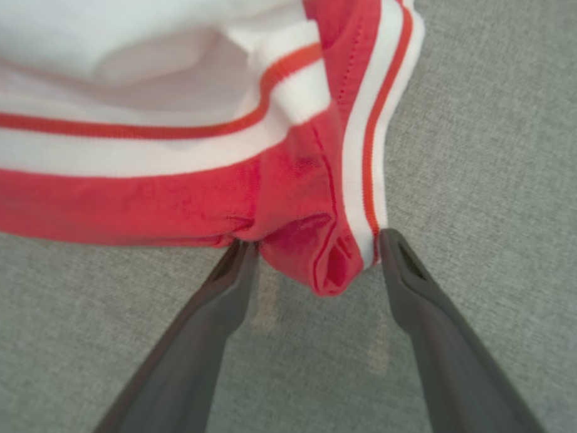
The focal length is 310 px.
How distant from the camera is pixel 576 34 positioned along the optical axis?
10.5cm

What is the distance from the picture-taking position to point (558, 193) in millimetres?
100

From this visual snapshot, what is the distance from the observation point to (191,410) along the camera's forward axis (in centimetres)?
6.5

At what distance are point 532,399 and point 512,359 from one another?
15mm

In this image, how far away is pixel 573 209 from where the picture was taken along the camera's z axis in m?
0.099

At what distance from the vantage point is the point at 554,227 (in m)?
0.099

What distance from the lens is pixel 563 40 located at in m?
0.105

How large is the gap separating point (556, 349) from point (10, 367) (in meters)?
0.183

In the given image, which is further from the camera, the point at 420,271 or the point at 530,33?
the point at 530,33

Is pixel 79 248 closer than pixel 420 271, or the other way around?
pixel 420 271

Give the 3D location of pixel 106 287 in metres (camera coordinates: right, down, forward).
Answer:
(-0.059, 0.023, 0.101)

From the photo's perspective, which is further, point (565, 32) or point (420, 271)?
point (565, 32)

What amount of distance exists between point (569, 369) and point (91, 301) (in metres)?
0.161

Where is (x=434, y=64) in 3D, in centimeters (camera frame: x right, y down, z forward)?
(5.1, -5.3, 10.4)

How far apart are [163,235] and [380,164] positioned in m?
0.074

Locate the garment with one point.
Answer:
(156,197)

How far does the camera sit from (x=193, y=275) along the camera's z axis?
0.101m

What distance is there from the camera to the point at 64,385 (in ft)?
0.332
